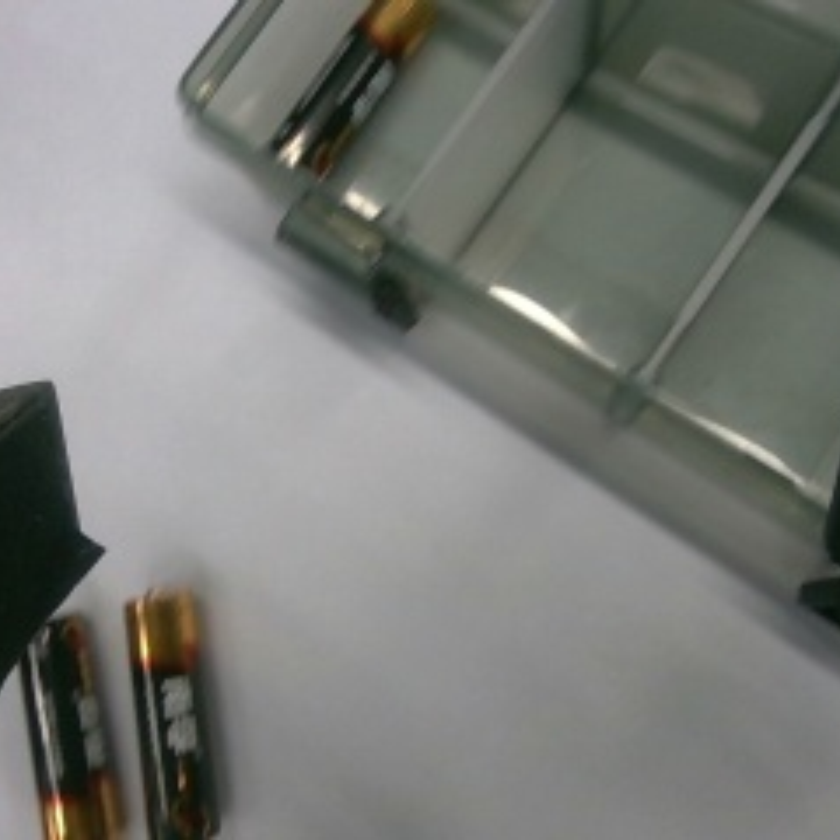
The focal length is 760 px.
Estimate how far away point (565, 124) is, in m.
0.166
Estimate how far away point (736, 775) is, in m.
0.142
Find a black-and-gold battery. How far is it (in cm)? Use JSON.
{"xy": [64, 708], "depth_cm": 15.4}
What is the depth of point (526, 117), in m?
0.150
